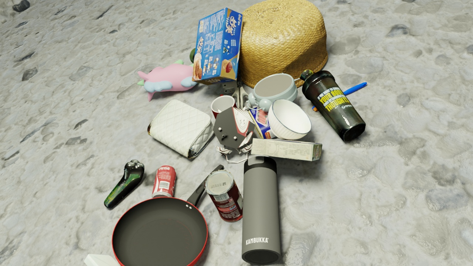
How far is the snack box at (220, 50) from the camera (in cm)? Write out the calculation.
Edges: (221, 9), (213, 83)
Actual size: about 23.0 cm
Apparent size = sqrt((221 - 213)^2 + (83 - 9)^2) = 74 px
Focal length: about 340 px
Depth = focal length * actual size / apparent size = 340 * 23.0 / 74 = 105.7 cm
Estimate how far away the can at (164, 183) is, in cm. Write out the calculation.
Edges: (166, 165), (162, 196)
Actual size: about 8.5 cm
Apparent size = sqrt((166 - 162)^2 + (196 - 165)^2) = 31 px
Depth = focal length * actual size / apparent size = 340 * 8.5 / 31 = 93.2 cm
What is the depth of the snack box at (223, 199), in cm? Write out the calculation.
Edges: (213, 171), (236, 221)
Actual size: about 12.8 cm
Apparent size = sqrt((236 - 213)^2 + (221 - 171)^2) = 55 px
Depth = focal length * actual size / apparent size = 340 * 12.8 / 55 = 79.1 cm
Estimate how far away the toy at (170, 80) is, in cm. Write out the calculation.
Edges: (137, 83), (192, 68)
Actual size: about 20.0 cm
Apparent size = sqrt((192 - 137)^2 + (83 - 68)^2) = 57 px
Depth = focal length * actual size / apparent size = 340 * 20.0 / 57 = 119.3 cm
